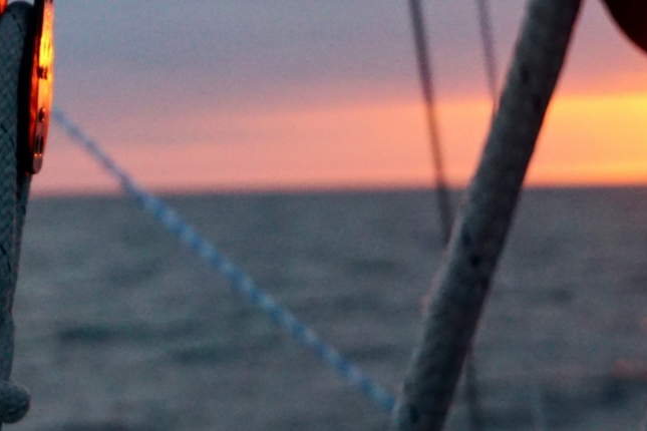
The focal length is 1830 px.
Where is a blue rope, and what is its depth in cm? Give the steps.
Location: (231, 272)
Endpoints: (53, 116), (390, 410)
Span in the image = sqrt((390 - 53)^2 + (410 - 116)^2) = 447 px
True span: about 36.0 cm
Distance from the camera = focal length * true span / span in the image = 1830 * 36.0 / 447 = 147.4 cm
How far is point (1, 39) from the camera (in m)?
0.84
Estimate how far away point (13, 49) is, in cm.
84.3
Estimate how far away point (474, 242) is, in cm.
78.7
